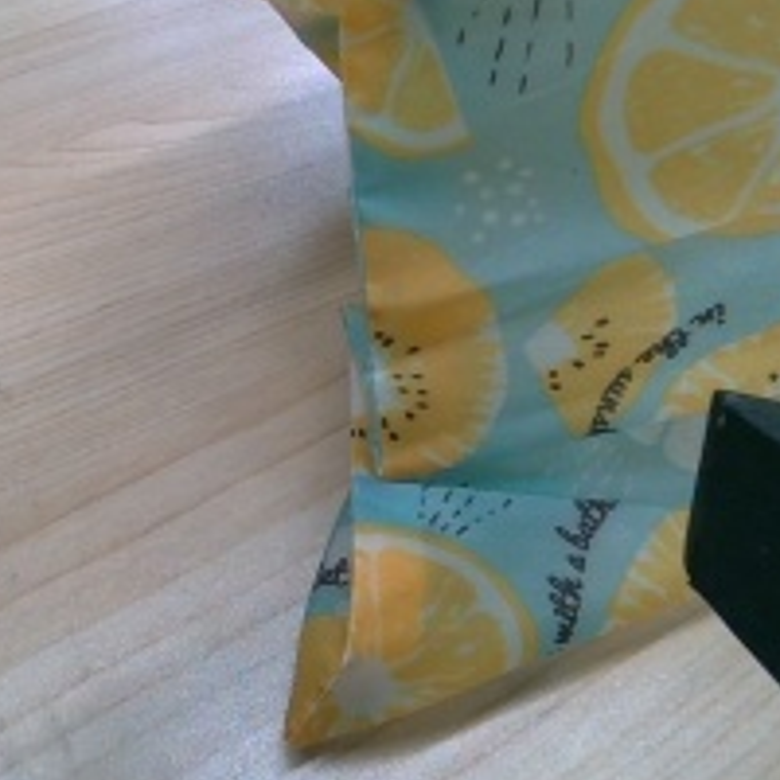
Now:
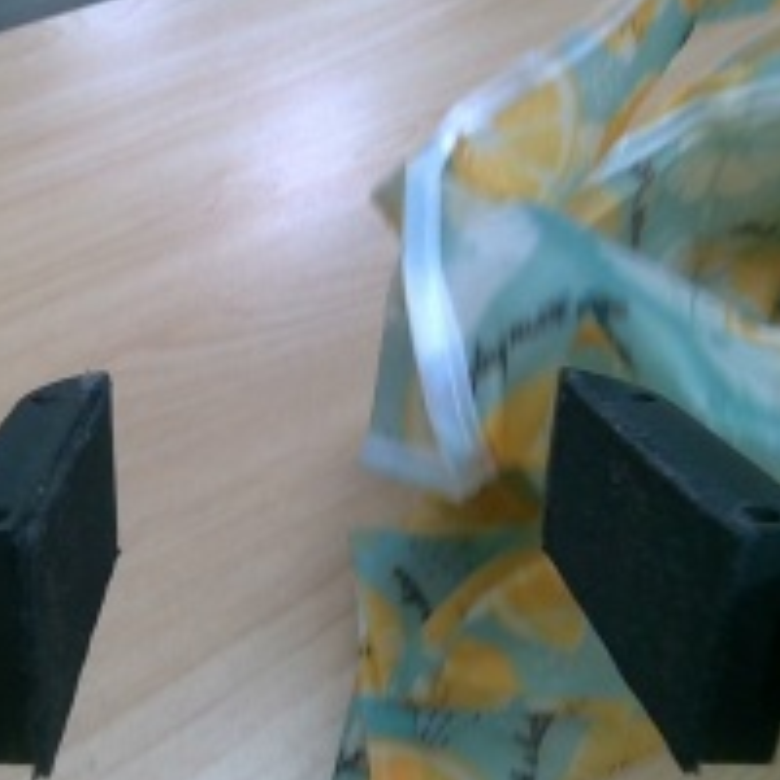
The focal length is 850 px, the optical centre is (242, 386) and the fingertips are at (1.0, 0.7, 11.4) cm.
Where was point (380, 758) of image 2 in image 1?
[368, 555]
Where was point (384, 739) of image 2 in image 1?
[377, 528]
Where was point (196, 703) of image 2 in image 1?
[160, 512]
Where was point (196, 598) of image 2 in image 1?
[166, 392]
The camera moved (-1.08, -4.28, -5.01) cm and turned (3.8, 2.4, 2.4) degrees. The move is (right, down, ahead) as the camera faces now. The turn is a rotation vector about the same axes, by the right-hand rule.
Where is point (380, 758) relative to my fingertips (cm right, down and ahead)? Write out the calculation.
Same point in image 1: (368, 555)
Lens distortion: small
With the camera's turn undone = (368, 555) rotated by (-3.8, -2.4, -2.4) degrees = (342, 609)
Shift in y = 609 − 758 = -149 px
Pixels from centre = 609 − 386 = 223 px
Depth = (focal length × move down − pixels from centre × move ahead) ÷ shift = (850 × (-4.28) − 223 × (-5.01)) ÷ (-149) = (-3638 − (-1117.23)) ÷ (-149) = -2520.77 ÷ (-149) = 16.9 cm
Right of the camera = (x − centre x) × depth ÷ focal length = (380 − 242) × 16.9 ÷ 850 = 2.7 cm
Down from the camera = (y − centre y) × depth ÷ focal length = (758 − 386) × 16.9 ÷ 850 = 7.4 cm
From the fingertips = (right, down, depth) − fingertips = (2.7, 7.4, 16.9) − (1.0, 0.7, 11.4) = (1.7, 6.7, 5.5) cm
Would the fingertips close on that exact spot? no
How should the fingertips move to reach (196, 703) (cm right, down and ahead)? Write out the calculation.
Same point in image 1: (160, 512)
Lens distortion: small
With the camera's turn undone = (160, 512) rotated by (-3.8, -2.4, -2.4) degrees = (129, 575)
Shift in y = 575 − 703 = -128 px
Pixels from centre = 575 − 386 = 189 px
Depth = (focal length × move down − pixels from centre × move ahead) ÷ shift = (850 × (-4.28) − 189 × (-5.01)) ÷ (-128) = (-3638 − (-946.89)) ÷ (-128) = -2691.11 ÷ (-128) = 21.0 cm
Right of the camera = (x − centre x) × depth ÷ focal length = (196 − 242) × 21.0 ÷ 850 = -1.1 cm
Down from the camera = (y − centre y) × depth ÷ focal length = (703 − 386) × 21.0 ÷ 850 = 7.8 cm
From the fingertips = (right, down, depth) − fingertips = (-1.1, 7.8, 21.0) − (1.0, 0.7, 11.4) = (-2.1, 7.1, 9.6) cm
Would the fingertips close on that exact spot? no
